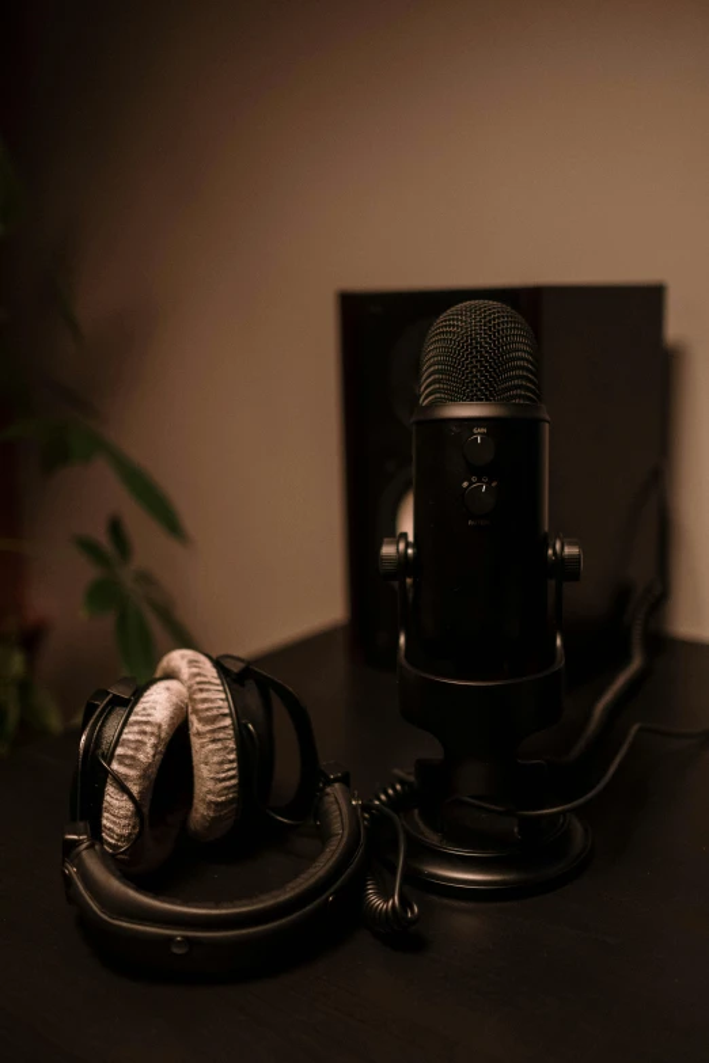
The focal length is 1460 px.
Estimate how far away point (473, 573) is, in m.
0.720
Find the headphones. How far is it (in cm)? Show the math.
Pixel: (204, 798)
Edges: (190, 970), (201, 655)
Span in the image = √((201 - 190)² + (970 - 655)²) = 315 px
Real span ≈ 15.2 cm
Distance = focal length · real span / span in the image = 1460 · 15.2 / 315 = 70.5 cm
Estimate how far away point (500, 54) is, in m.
1.180
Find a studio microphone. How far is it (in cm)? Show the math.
Pixel: (480, 501)
Edges: (480, 300), (480, 680)
Span in the image = 680 - 300 = 380 px
Real span ≈ 18.9 cm
Distance = focal length · real span / span in the image = 1460 · 18.9 / 380 = 72.6 cm
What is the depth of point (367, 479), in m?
1.079
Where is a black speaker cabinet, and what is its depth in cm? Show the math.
Pixel: (582, 444)
Edges: (345, 406), (658, 474)
Span in the image = √((658 - 345)² + (474 - 406)²) = 320 px
Real span ≈ 23.0 cm
Distance = focal length · real span / span in the image = 1460 · 23.0 / 320 = 104.9 cm
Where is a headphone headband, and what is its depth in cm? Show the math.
Pixel: (204, 921)
Edges: (68, 893), (351, 798)
Span in the image = √((351 - 68)² + (893 - 798)²) = 299 px
Real span ≈ 13.7 cm
Distance = focal length · real span / span in the image = 1460 · 13.7 / 299 = 66.9 cm
